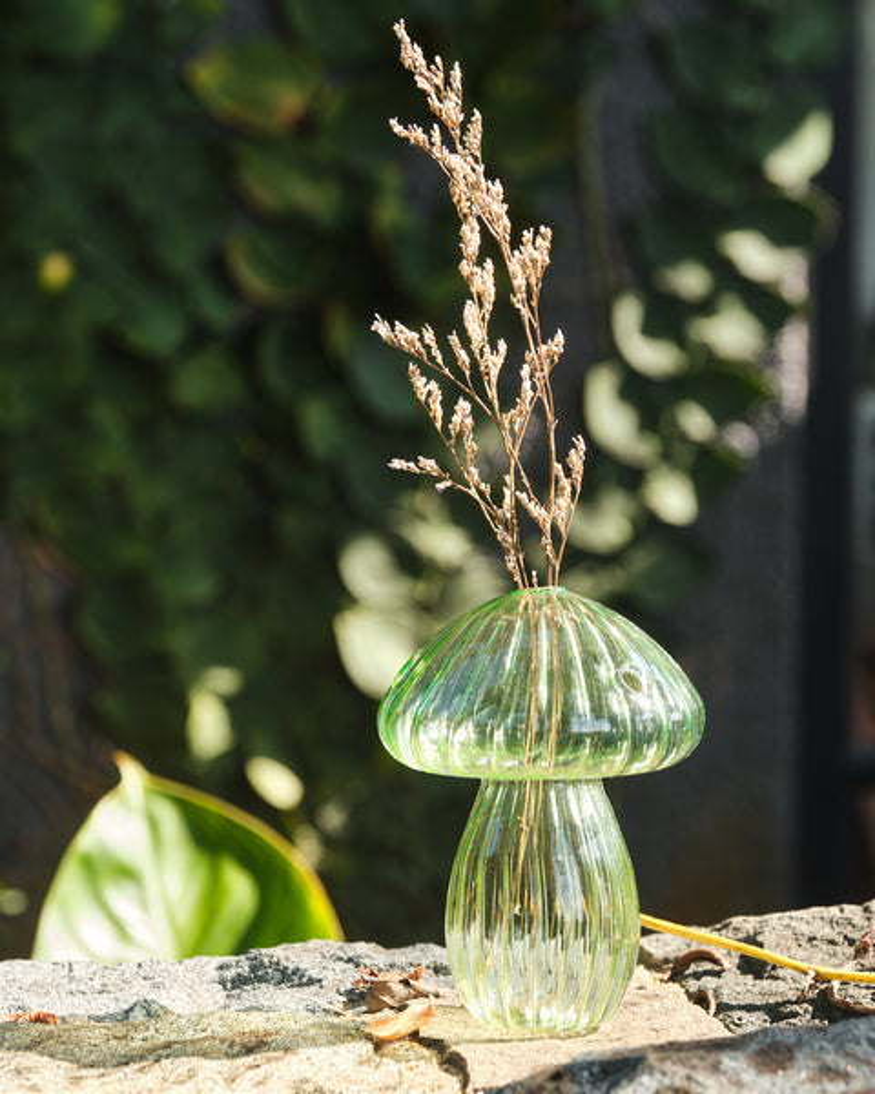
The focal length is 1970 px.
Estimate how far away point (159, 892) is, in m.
0.858
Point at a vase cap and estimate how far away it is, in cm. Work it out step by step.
Location: (542, 695)
Edges: (385, 695), (695, 691)
Size in pixels = √((695 − 385)² + (695 − 691)²) = 310 px
Real size ≈ 9.5 cm
Depth = focal length × real size / size in pixels = 1970 × 9.5 / 310 = 60.4 cm
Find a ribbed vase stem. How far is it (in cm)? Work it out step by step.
Location: (542, 907)
Edges: (542, 781), (544, 1031)
Size in pixels = √((544 − 542)² + (1031 − 781)²) = 250 px
Real size ≈ 7.8 cm
Depth = focal length × real size / size in pixels = 1970 × 7.8 / 250 = 61.5 cm
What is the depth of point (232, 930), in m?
0.847
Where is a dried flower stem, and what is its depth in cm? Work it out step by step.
Location: (478, 340)
Edges: (401, 22), (527, 586)
Size in pixels = √((527 − 401)² + (586 − 22)²) = 578 px
Real size ≈ 17.8 cm
Depth = focal length × real size / size in pixels = 1970 × 17.8 / 578 = 60.7 cm
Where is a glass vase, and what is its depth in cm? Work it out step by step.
Location: (542, 795)
Edges: (542, 591), (542, 1029)
Size in pixels = 1029 − 591 = 438 px
Real size ≈ 13.6 cm
Depth = focal length × real size / size in pixels = 1970 × 13.6 / 438 = 61.2 cm
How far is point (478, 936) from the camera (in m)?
0.623
